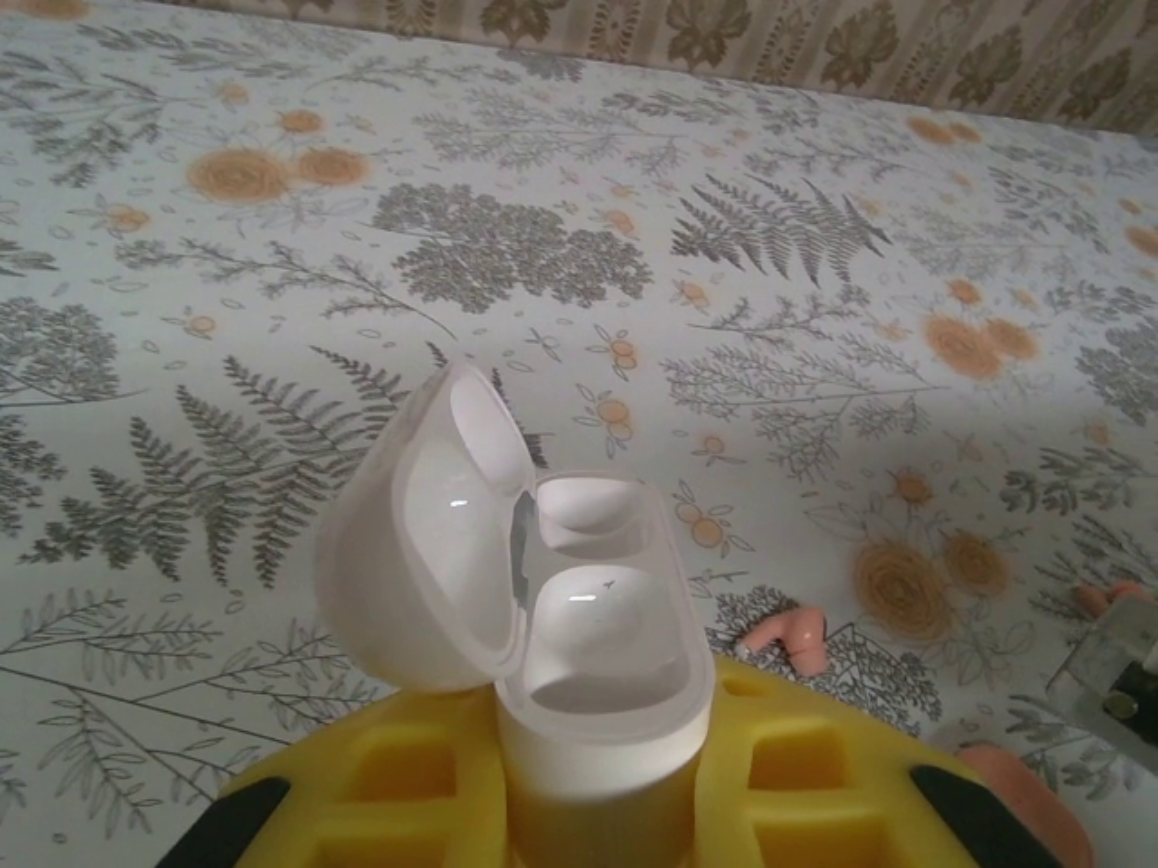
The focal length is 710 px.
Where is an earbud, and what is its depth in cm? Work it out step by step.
Pixel: (798, 628)
Endpoints: (739, 641), (824, 641)
Span in pixels = 824 − 739 = 85 px
Actual span ≈ 2.7 cm
Depth = focal length × actual span ÷ span in pixels = 710 × 2.7 ÷ 85 = 22.6 cm
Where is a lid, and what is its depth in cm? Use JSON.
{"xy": [420, 586], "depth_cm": 6.4}
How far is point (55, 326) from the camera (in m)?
0.242
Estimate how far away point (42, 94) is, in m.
0.313
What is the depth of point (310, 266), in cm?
29.0
